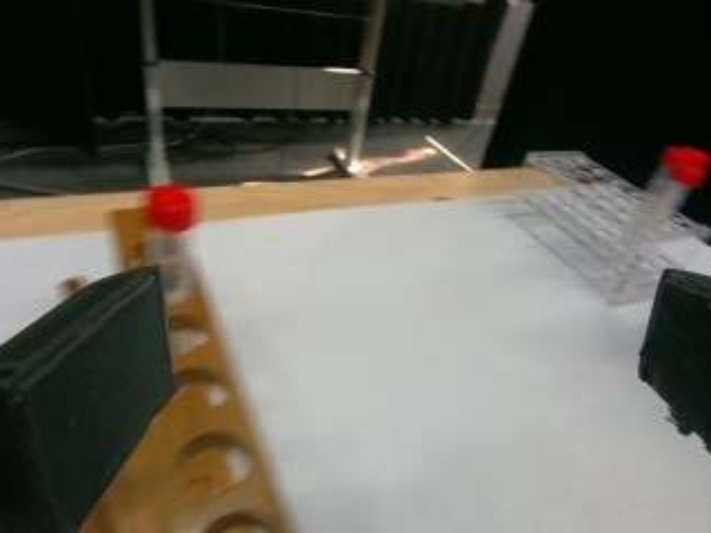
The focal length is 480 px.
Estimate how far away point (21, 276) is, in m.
0.326
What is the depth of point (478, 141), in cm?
253.6
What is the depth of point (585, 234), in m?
0.483
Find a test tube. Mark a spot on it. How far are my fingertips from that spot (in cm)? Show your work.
Where the fingertips would meet: at (401, 299), depth ≈ 11.4 cm
Test tube: at (678, 176), depth ≈ 36.5 cm
Ahead = object depth - fingertip depth = 36.5 - 11.4 = 25.1 cm
Right of the fingertips ≈ 23.3 cm
Down from the fingertips ≈ -7.7 cm
Distance = √(ahead² + right² + down²) = √(25.1² + 23.3² + (-7.7)²) = 35.1 cm
